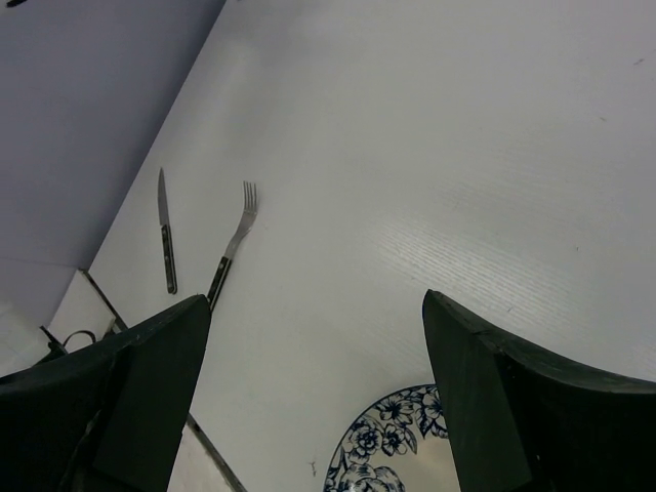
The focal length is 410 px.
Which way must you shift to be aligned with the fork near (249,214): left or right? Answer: left
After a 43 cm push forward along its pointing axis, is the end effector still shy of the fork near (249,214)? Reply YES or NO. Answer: NO
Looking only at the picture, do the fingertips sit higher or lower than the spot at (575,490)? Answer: higher
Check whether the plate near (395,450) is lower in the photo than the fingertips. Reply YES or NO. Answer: YES
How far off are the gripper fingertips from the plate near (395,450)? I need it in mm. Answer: 236
